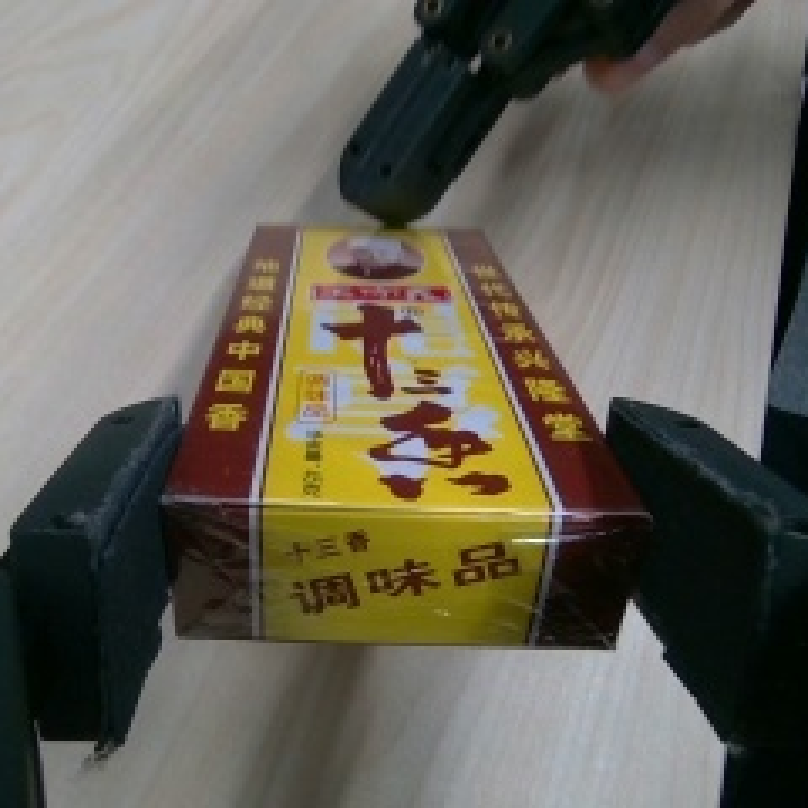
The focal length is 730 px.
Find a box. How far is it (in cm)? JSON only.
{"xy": [402, 506], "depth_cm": 7.4}
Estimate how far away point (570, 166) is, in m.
0.248
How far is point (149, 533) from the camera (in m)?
0.074
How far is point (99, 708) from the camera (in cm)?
6.6
